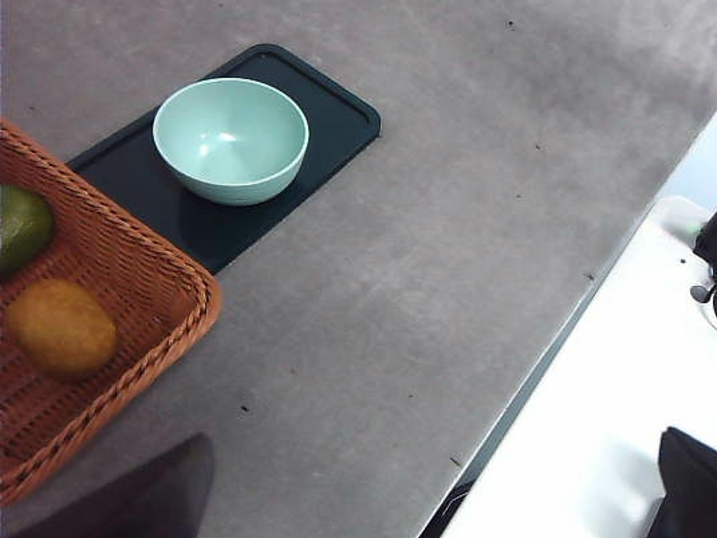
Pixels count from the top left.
Relative to the gripper, how far over to the left or right is the green fruit? Reply in plain English.
29.3 cm to the left to line up with the green fruit.
The golden fruit — how far ahead of the fingertips along the approach axis? Reply in plain English.
The golden fruit: 25.7 cm.
Please report the distance between the fingertips and the basket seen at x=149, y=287. Reply in plain English.
Estimated at 38.7 cm.
Would a move to the left bring the gripper in line with the golden fruit?
Yep.
How far in front of the tool tip does the green fruit sit along the tool axis, ignoring sideways offset? Reply in plain English.
About 31.2 cm, forward only.
